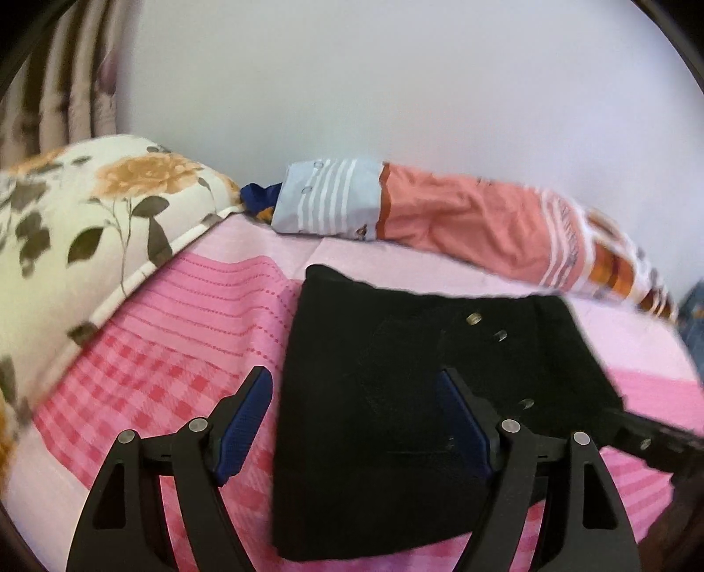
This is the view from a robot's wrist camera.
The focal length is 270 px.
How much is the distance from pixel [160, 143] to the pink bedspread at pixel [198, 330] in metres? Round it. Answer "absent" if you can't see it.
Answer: around 0.58 m
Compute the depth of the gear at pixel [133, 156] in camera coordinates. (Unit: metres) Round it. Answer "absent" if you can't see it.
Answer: absent
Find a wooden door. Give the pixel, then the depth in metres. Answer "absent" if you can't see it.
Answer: absent
